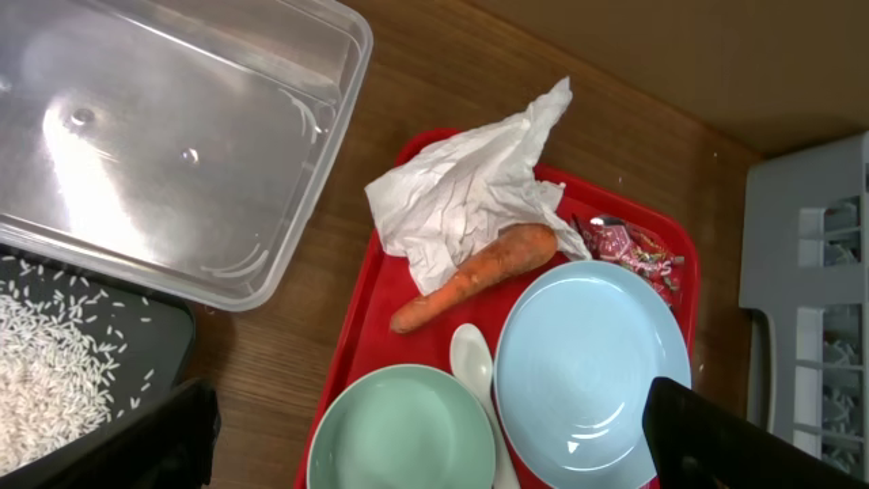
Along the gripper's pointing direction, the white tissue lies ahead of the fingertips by 25.4 cm.
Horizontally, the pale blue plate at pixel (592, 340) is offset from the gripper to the right.
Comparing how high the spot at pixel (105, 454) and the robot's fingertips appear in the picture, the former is lower.
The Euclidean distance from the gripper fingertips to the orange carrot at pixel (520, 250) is 25.0 cm.
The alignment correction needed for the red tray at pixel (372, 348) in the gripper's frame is 4.6 cm left and 13.9 cm down.
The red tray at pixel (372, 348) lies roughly 23.7 cm from the fingertips.
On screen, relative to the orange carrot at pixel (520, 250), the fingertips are lower.
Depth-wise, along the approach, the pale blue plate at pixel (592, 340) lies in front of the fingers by 23.1 cm.
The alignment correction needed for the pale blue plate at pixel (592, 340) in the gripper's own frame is 13.5 cm right and 16.6 cm down.
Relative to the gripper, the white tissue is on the right.
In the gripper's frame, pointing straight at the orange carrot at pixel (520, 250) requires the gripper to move down.
